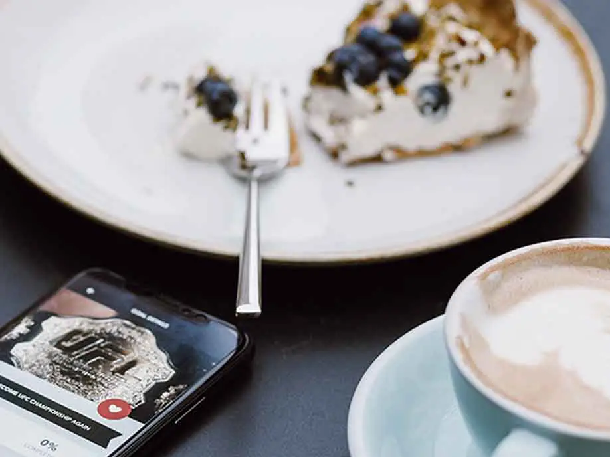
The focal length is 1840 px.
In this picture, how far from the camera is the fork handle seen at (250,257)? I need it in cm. 85.3
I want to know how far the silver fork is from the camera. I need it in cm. 93.0
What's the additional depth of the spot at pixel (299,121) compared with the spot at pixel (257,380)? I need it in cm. 15.6
